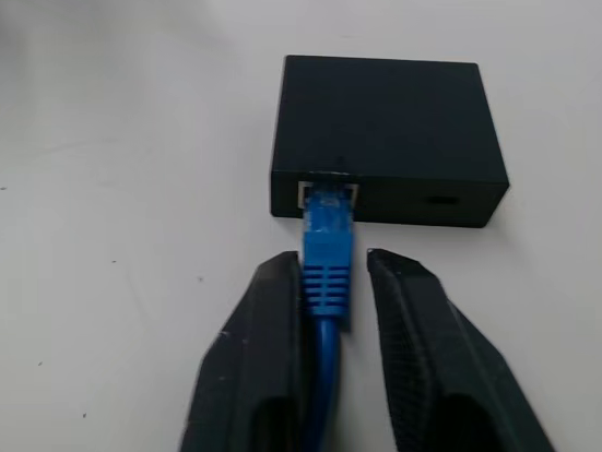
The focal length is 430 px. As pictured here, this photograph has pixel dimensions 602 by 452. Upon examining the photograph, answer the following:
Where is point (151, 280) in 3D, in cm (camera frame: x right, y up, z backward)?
(-3.7, -1.4, -10.7)

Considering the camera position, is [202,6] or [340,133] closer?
[340,133]

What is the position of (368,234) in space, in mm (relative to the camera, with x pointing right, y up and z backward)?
(18, -2, -114)

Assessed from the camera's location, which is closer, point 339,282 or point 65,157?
point 339,282

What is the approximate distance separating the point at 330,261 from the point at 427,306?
0.091 ft

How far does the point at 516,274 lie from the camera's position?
11.1cm

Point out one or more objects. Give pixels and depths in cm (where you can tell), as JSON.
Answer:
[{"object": "small black box", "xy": [388, 139], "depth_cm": 10.6}, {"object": "blue Ethernet cable", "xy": [329, 260]}]

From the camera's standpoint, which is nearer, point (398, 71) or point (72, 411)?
point (72, 411)

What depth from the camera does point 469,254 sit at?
0.114 m

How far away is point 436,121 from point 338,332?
5.9 centimetres

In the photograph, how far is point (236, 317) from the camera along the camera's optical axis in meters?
0.072

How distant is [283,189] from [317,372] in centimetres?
4.4

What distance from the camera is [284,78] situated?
11.5 centimetres

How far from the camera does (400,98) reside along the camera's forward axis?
4.48 inches

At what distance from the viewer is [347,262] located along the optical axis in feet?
0.307

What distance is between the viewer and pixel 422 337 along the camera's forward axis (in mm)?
65

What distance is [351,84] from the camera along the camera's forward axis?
0.115 metres
